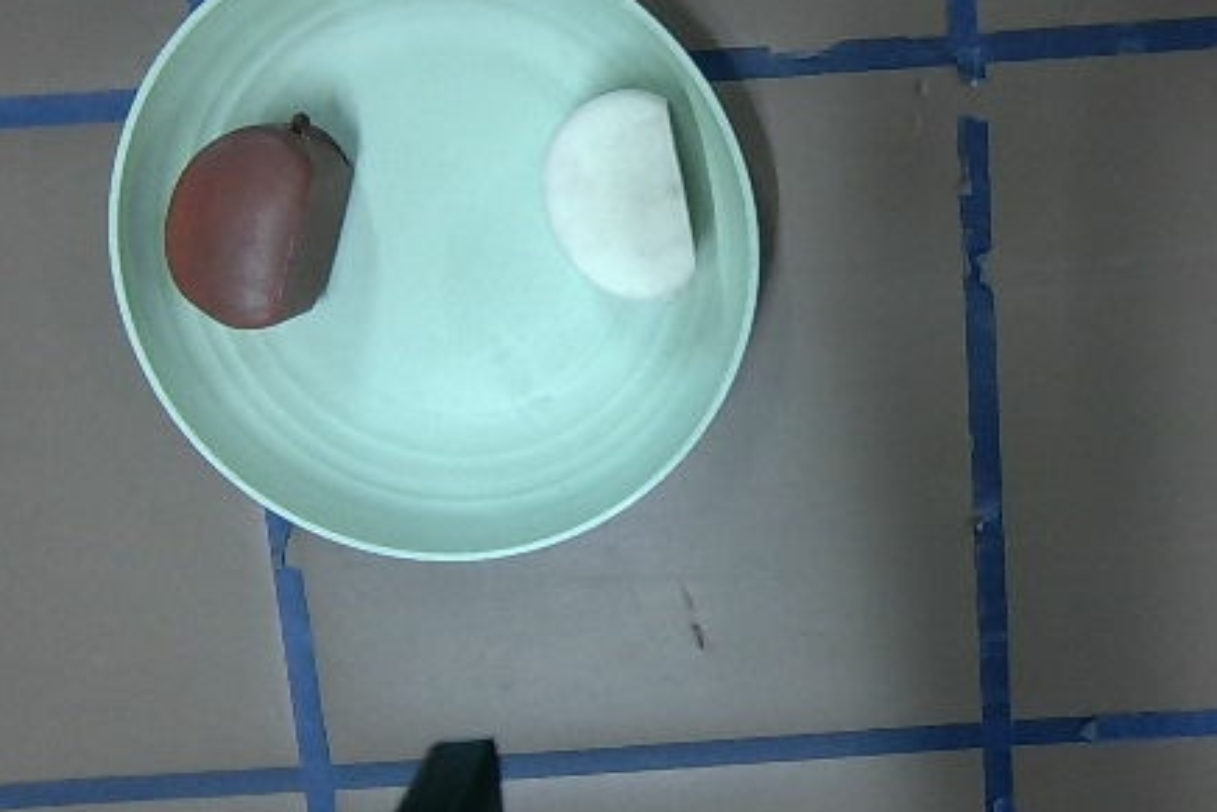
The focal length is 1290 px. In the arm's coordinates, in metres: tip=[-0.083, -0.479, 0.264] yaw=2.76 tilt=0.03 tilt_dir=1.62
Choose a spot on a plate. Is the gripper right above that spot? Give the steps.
Plate: pixel (464, 406)
Going straight down, the gripper lands at: (817, 359)
Gap right in the image ≈ -0.118 m
Gap up in the image ≈ -0.012 m
Image right, in the arm's axes = (cos(yaw), sin(yaw)) = (cos(2.76), sin(2.76)) = (-0.928, 0.372)
Image up, in the arm's axes = (-sin(yaw), cos(yaw)) = (-0.372, -0.928)
Move = gap right × image right + gap up × image up = -0.118 × (-0.928, 0.372) + (-0.012) × (-0.372, -0.928) = (0.114, -0.033) m
New position = tip + move = (-0.083, -0.479) + (0.114, -0.033) = (0.031, -0.512) m
Length of the move = √(0.114² + (-0.033)²) = 0.119 m
Lined up (within 0.02 m)? 0.119 ≥ 0.02, so no
